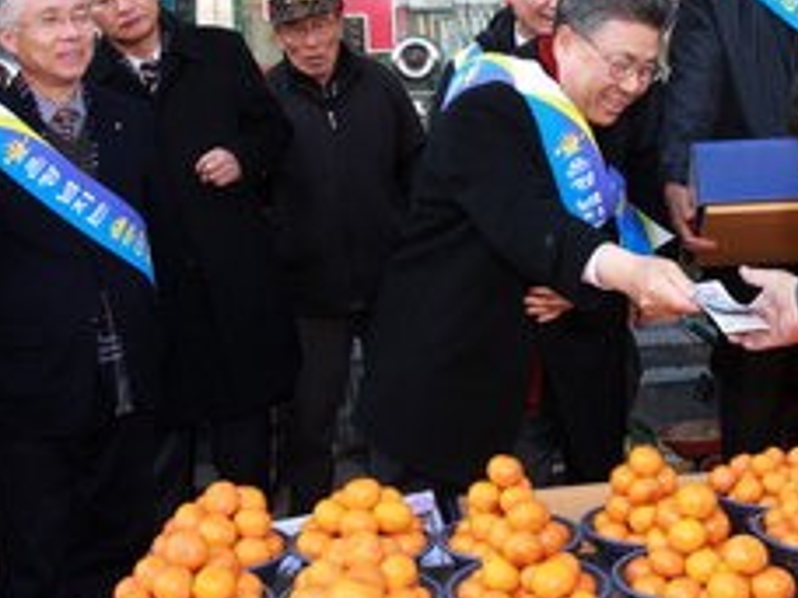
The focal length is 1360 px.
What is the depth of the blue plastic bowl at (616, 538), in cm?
249.1
